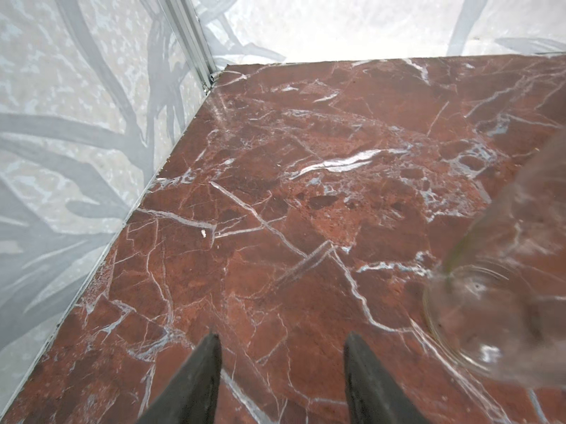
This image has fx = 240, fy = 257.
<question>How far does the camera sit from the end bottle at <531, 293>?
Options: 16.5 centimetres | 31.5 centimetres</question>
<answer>16.5 centimetres</answer>
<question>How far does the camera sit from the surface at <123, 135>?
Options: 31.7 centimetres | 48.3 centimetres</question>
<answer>31.7 centimetres</answer>
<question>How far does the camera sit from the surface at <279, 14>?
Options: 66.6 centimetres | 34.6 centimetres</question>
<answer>34.6 centimetres</answer>
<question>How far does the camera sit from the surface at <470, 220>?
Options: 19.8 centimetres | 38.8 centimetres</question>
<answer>19.8 centimetres</answer>
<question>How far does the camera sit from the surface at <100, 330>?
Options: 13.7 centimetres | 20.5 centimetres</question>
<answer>20.5 centimetres</answer>
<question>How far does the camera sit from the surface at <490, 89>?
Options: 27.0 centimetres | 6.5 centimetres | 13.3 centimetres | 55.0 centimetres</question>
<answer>27.0 centimetres</answer>
